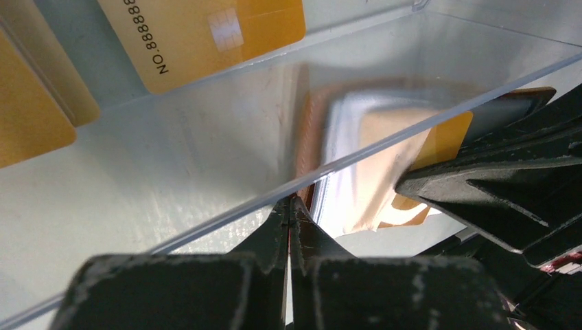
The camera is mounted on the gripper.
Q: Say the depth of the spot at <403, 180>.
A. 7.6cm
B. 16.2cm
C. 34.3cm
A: B
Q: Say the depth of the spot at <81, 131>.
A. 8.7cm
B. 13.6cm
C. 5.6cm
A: A
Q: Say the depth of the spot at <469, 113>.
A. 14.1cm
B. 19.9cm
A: A
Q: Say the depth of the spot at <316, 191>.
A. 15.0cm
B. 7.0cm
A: A
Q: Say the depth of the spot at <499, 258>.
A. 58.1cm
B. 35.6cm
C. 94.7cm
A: B
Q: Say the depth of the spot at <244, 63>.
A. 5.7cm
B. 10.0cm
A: B
